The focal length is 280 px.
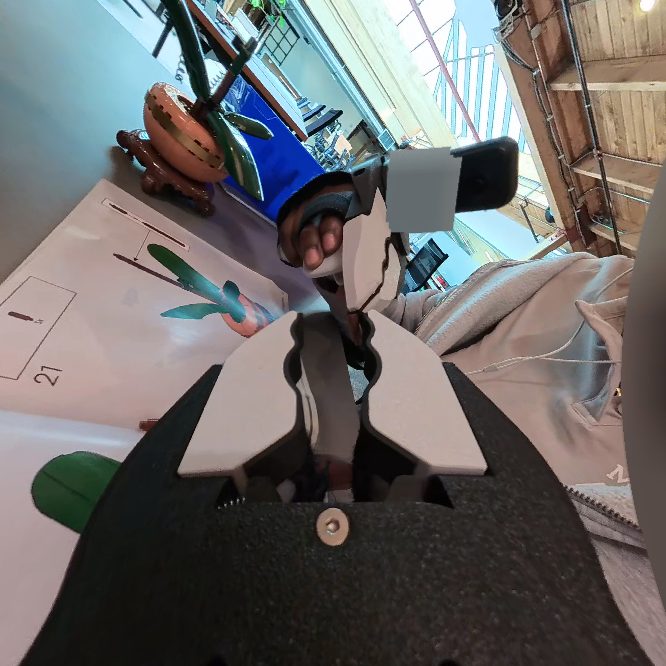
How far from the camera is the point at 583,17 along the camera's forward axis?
2854 millimetres

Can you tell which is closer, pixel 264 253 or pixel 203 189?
pixel 203 189

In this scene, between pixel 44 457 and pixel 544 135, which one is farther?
pixel 544 135

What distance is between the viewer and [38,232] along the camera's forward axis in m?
0.152

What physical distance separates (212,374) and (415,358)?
67mm

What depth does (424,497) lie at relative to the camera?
67 millimetres

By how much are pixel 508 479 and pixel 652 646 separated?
0.694 feet

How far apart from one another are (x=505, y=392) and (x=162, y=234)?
1.139ft

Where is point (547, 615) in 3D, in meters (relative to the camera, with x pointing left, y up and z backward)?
(-0.031, -0.040, -0.040)

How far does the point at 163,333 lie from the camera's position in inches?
6.63

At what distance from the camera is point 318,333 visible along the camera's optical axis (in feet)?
1.093

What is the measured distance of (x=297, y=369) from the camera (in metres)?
0.105

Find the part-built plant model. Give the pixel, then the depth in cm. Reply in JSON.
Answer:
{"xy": [180, 144], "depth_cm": 23.0}

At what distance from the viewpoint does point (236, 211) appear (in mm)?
375

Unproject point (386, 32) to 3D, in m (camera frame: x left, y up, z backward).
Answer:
(-0.953, 5.345, -4.969)

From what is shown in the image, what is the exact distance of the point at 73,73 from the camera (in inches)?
10.89

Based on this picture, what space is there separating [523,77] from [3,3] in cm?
490.5

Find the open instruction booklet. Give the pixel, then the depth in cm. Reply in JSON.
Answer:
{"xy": [108, 335], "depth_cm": 14.4}
